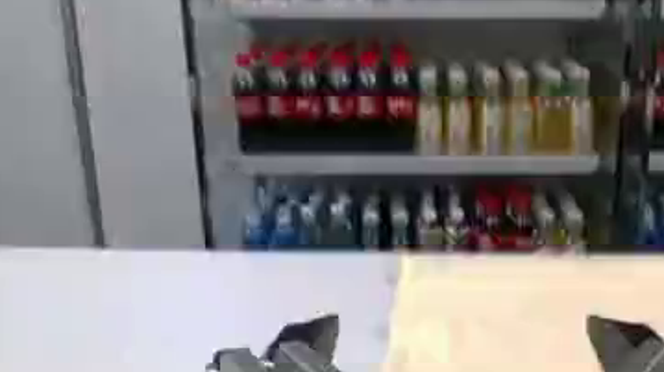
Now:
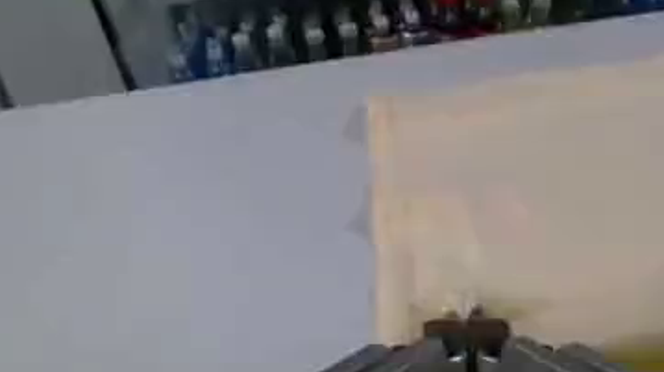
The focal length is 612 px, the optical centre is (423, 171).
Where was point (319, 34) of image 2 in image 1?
[375, 217]
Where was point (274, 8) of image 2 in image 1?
[342, 189]
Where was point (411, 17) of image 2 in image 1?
[456, 214]
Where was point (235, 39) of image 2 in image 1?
[304, 210]
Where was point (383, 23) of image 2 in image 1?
[432, 216]
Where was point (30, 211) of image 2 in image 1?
[130, 329]
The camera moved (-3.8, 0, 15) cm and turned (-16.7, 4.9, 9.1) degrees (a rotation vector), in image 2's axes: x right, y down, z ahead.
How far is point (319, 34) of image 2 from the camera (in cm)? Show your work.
Match in image 1: (375, 217)
Lens distortion: small
Without the rotation = (375, 217) rotated by (16.7, -4.9, -9.1) degrees = (314, 48)
Disparity in y = 48 − 34 = 14 px
Pixels from centre = 48 − 171 = -123 px
Depth = (focal length × move down − pixels from centre × move ahead) / disparity = (612 × 0 − (-123) × 15) / 14 = (0 − (-1845)) / 14 = 1845 / 14 = 131.8 cm
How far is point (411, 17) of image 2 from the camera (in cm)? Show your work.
Match in image 1: (456, 214)
Lens distortion: small
Without the rotation = (456, 214) rotated by (16.7, -4.9, -9.1) degrees = (396, 32)
Disparity in x = 396 − 411 = -15 px
Pixels from centre = 396 − 423 = -27 px
Depth = (focal length × move right − pixels from centre × move ahead) / disparity = (612 × (-3.8) − (-27) × 15) / (-15) = (-2325.6 − (-405)) / (-15) = -1920.6 / (-15) = 128.0 cm
